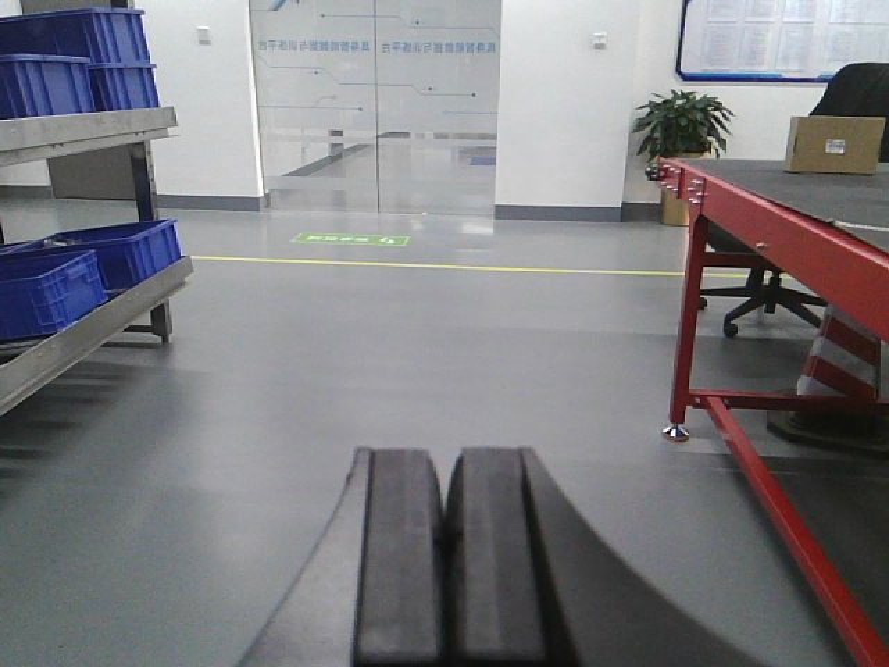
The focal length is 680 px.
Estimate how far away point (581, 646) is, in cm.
7.1
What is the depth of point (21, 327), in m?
1.787
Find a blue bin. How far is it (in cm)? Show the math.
Position in the image: (38, 84)
Endpoints: (47, 56), (47, 114)
Apparent size = 114 - 56 = 58 px
Real size ~ 14.6 cm
Distance from the camera = focal length * real size / apparent size = 680 * 14.6 / 58 = 171.2 cm
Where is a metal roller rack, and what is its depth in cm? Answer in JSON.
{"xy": [42, 138], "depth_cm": 170.5}
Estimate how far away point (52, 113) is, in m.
1.772
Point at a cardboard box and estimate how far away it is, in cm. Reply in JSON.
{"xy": [828, 145], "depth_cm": 189.8}
